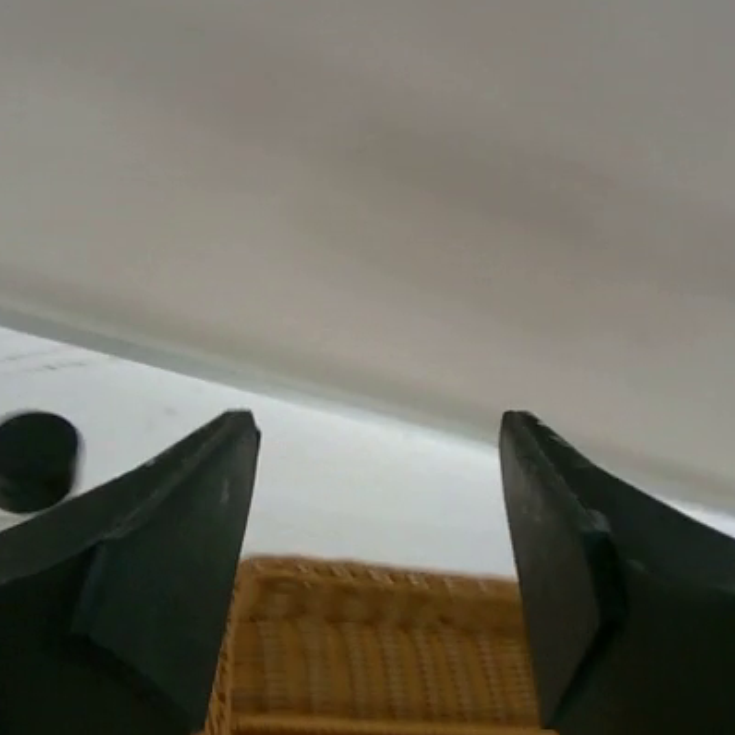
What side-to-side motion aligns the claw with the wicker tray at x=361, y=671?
Left 0.8 in
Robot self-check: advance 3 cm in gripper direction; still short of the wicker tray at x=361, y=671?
Yes
